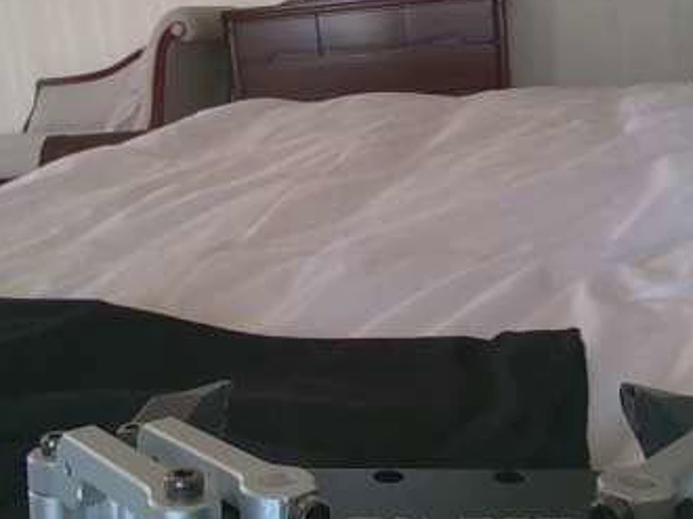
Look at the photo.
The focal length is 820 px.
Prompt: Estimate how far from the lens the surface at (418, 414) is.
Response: 0.413 m.

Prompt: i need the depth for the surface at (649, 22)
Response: 3.454 m.

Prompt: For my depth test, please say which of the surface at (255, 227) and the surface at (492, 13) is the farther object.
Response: The surface at (492, 13).

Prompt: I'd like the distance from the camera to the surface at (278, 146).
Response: 1.215 m.

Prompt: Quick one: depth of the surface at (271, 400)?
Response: 0.432 m.

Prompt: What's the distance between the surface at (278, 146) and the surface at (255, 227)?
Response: 0.458 m.

